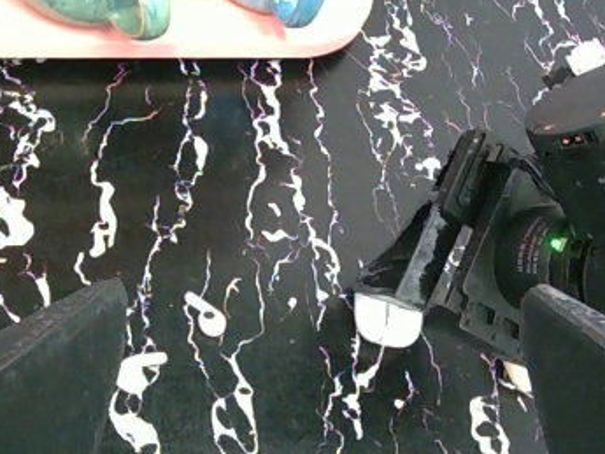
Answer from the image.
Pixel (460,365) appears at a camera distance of 45.0 centimetres.
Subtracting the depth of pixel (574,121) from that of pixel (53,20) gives 20.2 centimetres.
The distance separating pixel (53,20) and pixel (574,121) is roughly 33.9 centimetres.
